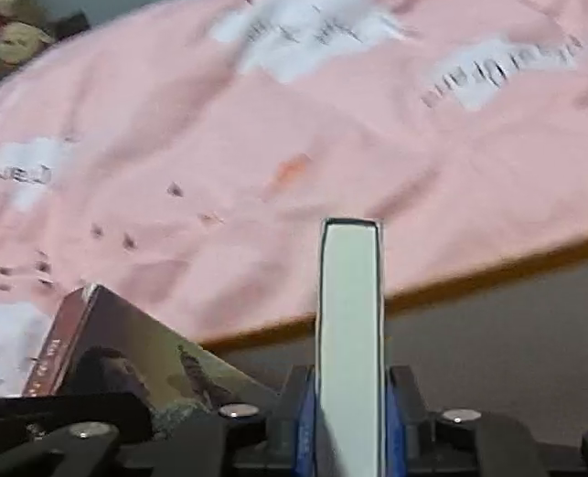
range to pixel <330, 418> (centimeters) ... 13.2
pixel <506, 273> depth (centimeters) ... 23.1
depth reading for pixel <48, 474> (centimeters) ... 8.1
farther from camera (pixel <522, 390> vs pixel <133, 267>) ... pixel <133, 267>
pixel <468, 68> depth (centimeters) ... 60.9
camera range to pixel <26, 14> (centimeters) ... 210.4
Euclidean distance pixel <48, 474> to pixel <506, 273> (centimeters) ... 18.5
